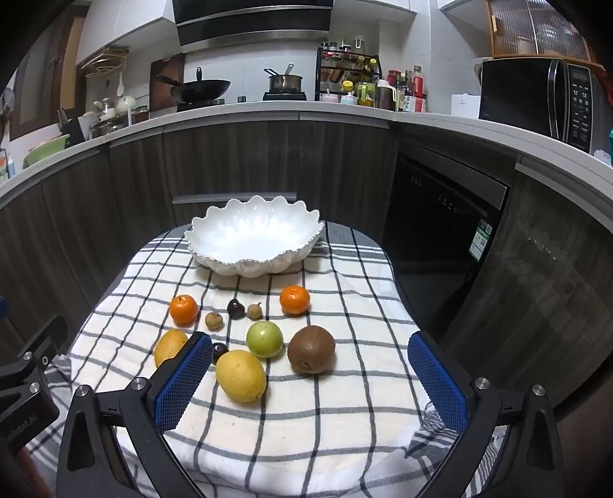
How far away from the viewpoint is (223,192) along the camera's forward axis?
95.3 cm

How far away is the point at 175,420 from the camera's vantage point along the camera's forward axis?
62 mm

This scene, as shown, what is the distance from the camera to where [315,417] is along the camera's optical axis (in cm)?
22.7

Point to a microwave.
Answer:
(536, 102)

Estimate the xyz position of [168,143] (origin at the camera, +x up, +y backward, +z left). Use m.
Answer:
(0.518, -0.793, 0.614)

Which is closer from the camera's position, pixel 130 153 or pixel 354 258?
pixel 354 258

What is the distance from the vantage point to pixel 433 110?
76.7cm

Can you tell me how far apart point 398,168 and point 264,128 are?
0.550 meters

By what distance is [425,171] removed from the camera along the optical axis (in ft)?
2.098

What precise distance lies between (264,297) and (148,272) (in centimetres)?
27.6

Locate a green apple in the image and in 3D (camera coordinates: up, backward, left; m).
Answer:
(264,339), at (-0.093, -0.276, 0.055)

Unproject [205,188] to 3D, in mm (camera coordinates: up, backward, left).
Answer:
(331, -937, 464)

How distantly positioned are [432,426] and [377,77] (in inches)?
57.21

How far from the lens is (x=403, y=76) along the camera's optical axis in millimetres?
805

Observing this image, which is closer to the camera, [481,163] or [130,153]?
[481,163]

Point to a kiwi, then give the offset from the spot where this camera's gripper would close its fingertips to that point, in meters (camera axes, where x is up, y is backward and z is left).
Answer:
(311, 349), offset (-0.062, -0.129, -0.001)

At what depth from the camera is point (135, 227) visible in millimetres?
1010

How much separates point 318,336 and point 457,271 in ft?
1.407

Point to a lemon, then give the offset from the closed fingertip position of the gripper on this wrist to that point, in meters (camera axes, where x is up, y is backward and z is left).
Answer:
(240, 375), offset (-0.080, -0.089, 0.073)

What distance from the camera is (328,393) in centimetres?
25.5

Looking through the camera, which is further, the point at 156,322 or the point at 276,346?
the point at 156,322

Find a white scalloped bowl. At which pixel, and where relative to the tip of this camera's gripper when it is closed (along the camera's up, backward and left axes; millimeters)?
[254, 237], offset (99, -423, 135)
